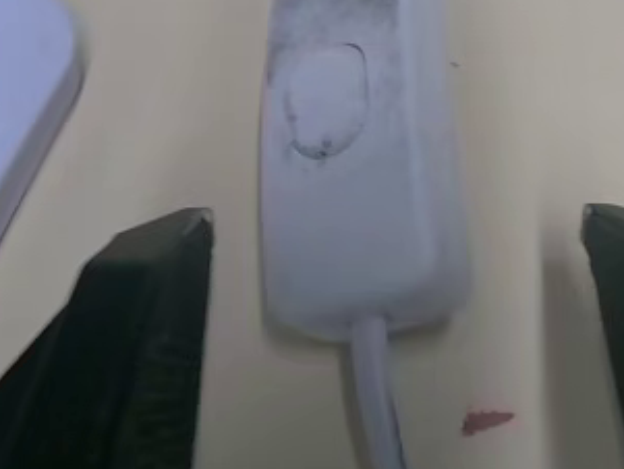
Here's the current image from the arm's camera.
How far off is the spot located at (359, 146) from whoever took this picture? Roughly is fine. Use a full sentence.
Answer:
The camera's distance to the spot located at (359, 146) comes out to 10 centimetres.
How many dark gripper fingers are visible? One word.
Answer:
Two
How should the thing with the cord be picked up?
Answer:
Grip it gently by the sides of its body and avoid pulling on the cord.
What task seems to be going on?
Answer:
Grasping a corded white device
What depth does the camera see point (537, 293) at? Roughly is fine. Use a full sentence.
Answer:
The range from the camera to point (537, 293) is 11 centimetres.
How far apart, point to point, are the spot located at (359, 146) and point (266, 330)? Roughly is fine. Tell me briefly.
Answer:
Straight-line distance, the spot located at (359, 146) to point (266, 330): 3 centimetres.
